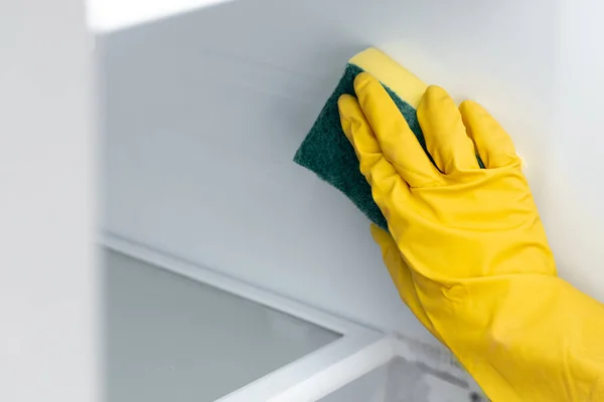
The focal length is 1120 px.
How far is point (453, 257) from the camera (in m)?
0.61
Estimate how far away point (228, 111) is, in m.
0.74
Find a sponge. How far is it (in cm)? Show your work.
Pixel: (334, 141)
Endpoints: (332, 185), (391, 58)
Span in the image = sqrt((391 - 332)^2 + (185 - 58)^2) = 140 px
True span: about 8.2 cm
Depth = focal length * true span / span in the image = 1120 * 8.2 / 140 = 65.6 cm
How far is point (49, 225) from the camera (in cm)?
38.4
